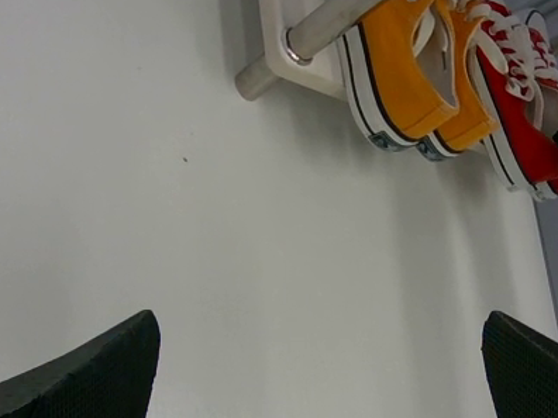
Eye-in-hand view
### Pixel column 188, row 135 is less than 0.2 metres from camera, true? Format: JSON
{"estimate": false}

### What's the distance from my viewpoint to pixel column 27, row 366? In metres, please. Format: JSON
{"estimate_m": 0.291}

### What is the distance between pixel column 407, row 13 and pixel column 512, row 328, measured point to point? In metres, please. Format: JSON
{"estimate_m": 0.349}

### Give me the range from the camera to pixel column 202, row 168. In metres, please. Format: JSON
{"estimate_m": 0.407}

